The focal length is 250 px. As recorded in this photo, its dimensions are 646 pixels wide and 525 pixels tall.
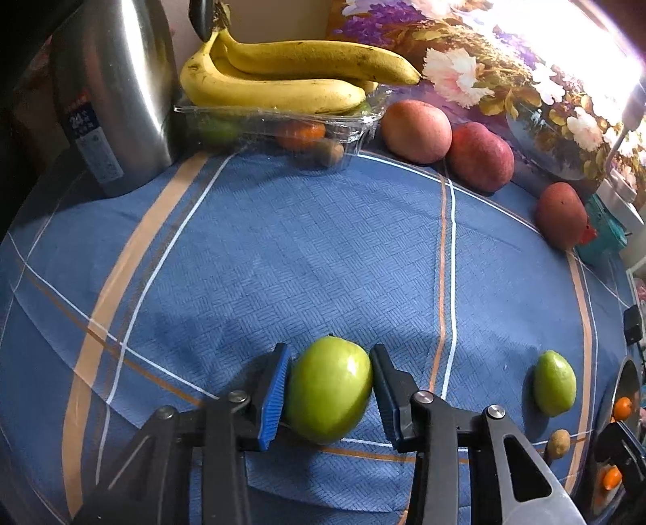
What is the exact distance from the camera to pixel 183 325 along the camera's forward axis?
0.127 meters

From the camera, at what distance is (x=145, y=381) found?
0.359 feet

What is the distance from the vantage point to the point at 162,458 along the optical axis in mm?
44

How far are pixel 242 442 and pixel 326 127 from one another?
0.193 metres

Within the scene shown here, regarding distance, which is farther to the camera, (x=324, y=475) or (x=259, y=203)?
(x=259, y=203)

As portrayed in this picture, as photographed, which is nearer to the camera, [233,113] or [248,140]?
[233,113]

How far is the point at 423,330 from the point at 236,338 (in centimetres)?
11.1

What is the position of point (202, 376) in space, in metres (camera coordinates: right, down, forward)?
(-0.068, 0.051, 0.118)

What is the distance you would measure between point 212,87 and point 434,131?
0.196 meters

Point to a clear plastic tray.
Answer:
(355, 121)

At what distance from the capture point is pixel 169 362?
0.118 m

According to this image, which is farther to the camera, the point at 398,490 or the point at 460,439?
the point at 398,490

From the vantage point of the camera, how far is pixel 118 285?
0.130m

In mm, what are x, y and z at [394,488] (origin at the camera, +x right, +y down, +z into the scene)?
(38, 116, 101)

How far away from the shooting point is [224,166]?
0.609 ft

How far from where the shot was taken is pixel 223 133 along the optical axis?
175mm

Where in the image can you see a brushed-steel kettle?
(116, 89)

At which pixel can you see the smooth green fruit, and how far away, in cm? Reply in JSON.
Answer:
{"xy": [329, 394], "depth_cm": 9.2}

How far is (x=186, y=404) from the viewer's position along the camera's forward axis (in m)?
0.109

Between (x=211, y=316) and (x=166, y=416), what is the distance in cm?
7.7
